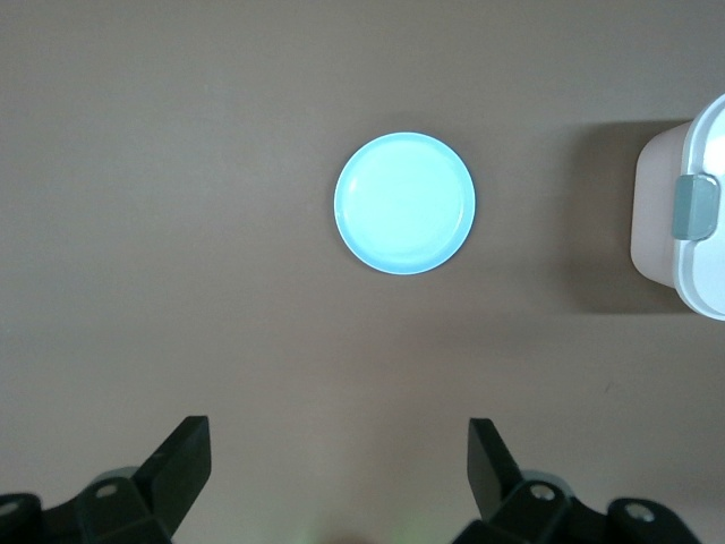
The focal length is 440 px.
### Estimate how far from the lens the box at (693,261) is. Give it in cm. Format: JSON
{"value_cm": 44.2}

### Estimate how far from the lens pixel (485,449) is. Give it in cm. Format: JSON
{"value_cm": 12.9}

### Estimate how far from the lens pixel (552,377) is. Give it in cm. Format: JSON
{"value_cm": 63.1}

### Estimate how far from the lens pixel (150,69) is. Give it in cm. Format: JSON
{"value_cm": 58.2}

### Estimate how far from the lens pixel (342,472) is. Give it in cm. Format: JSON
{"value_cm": 66.3}

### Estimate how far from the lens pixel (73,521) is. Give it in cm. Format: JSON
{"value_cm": 10.0}

